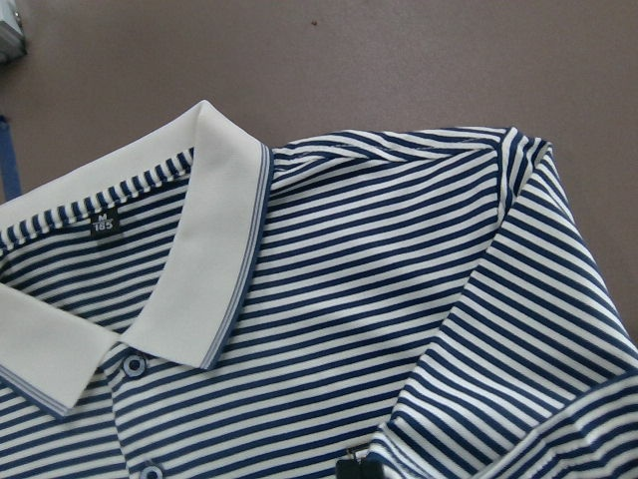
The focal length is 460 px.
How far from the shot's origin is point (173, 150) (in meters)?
0.234

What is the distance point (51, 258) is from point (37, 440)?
8.7cm

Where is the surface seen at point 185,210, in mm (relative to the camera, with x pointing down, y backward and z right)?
(-14, -225, -65)

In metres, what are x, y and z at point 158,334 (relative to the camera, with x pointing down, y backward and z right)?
(0.045, -0.216, -0.076)

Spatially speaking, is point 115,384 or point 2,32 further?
point 2,32

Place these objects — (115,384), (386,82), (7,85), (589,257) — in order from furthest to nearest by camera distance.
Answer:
(7,85)
(386,82)
(115,384)
(589,257)

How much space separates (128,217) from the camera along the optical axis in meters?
0.235

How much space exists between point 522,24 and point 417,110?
0.070 meters

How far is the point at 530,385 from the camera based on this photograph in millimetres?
190

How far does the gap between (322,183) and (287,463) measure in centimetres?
12.9

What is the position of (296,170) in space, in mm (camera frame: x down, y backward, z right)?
(-33, -221, -11)

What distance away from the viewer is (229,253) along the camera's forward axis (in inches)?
8.62

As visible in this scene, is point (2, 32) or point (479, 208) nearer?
point (479, 208)

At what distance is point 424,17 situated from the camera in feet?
0.795

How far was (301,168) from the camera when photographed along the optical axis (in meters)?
0.221

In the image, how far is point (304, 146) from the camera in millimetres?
228

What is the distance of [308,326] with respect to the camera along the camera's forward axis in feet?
0.698

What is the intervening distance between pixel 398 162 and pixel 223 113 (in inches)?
3.80

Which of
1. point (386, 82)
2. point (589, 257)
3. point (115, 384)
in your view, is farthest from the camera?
point (386, 82)

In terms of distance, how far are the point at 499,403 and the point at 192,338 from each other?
136 mm

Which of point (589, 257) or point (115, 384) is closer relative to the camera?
point (589, 257)

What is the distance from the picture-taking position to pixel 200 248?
0.222 meters
